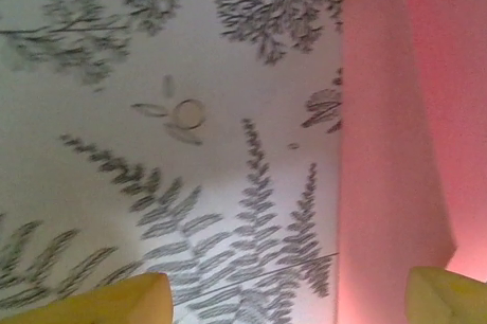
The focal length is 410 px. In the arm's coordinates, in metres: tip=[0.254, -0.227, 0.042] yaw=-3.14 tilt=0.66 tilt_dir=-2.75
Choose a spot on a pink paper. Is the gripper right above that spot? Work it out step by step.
Pink paper: pixel (481, 14)
Spot straight below the gripper: (230, 245)
Error right in the picture ≈ 0.044 m
Error up in the picture ≈ 0.061 m
Picture right, in the arm's axes = (cos(yaw), sin(yaw)) = (cos(-3.14), sin(-3.14)) = (-1.000, -0.002)
Picture up, in the arm's axes = (-sin(yaw), cos(yaw)) = (0.002, -1.000)
Move = error right * picture right + error up * picture up = 0.044 * (-1.000, -0.002) + 0.061 * (0.002, -1.000) = (-0.044, -0.061) m
Target = tip + move = (0.254, -0.227) + (-0.044, -0.061) = (0.210, -0.288) m
Distance to move = sqrt((-0.044)^2 + (-0.061)^2) = 0.075 m
Lined up (within 0.02 m)? 0.075 >= 0.02, so no
